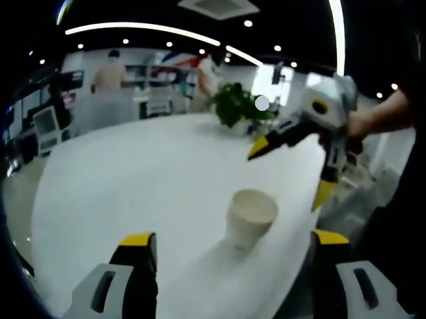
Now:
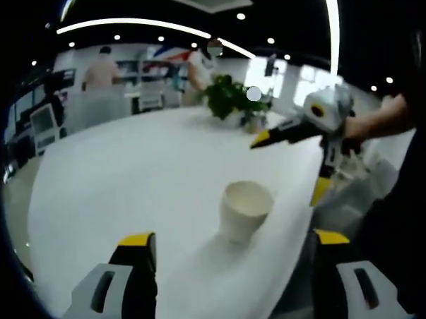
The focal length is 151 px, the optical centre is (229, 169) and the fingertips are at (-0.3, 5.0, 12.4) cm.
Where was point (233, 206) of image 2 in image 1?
[240, 214]
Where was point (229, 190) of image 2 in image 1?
[236, 198]
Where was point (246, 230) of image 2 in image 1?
[252, 237]
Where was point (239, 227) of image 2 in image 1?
[245, 234]
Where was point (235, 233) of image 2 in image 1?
[241, 239]
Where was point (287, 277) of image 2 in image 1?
[289, 284]
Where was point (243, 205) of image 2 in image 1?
[249, 213]
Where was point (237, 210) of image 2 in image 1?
[243, 218]
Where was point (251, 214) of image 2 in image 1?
[257, 221]
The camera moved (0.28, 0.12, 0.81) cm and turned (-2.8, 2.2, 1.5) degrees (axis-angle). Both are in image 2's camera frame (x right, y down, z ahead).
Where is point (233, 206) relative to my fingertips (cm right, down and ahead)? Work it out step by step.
Match in image 1: (240, 214)
Lens distortion: small
Without the rotation = (240, 214) rotated by (2.8, -2.2, -1.5) degrees = (235, 206)
Shift in x = 235 − 233 = 2 px, too small to triangulate
Estimated depth ≈ 19.4 cm
Right of the camera = (x − centre x) × depth / focal length = (233 − 229) × 19.4 / 151 = 0.5 cm
Down from the camera = (y − centre y) × depth / focal length = (206 − 169) × 19.4 / 151 = 4.8 cm
From the fingertips = (right, down, depth) − fingertips = (0.5, 4.8, 19.4) − (-0.3, 5.0, 12.4) = (0.8, -0.2, 7.0) cm
Between the fingers? no
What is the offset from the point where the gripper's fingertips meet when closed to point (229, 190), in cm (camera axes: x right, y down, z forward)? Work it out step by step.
Match in image 1: (236, 198)
Lens distortion: small
Without the rotation = (236, 198) rotated by (2.8, -2.2, -1.5) degrees = (231, 190)
Shift in x = 231 − 229 = 2 px, too small to triangulate
Estimated depth ≈ 21.9 cm
Right of the camera = (x − centre x) × depth / focal length = (229 − 229) × 21.9 / 151 = 0.0 cm
Down from the camera = (y − centre y) × depth / focal length = (190 − 169) × 21.9 / 151 = 3.0 cm
From the fingertips = (right, down, depth) − fingertips = (0.0, 3.0, 21.9) − (-0.3, 5.0, 12.4) = (0.3, -2.0, 9.5) cm
Between the fingers? no
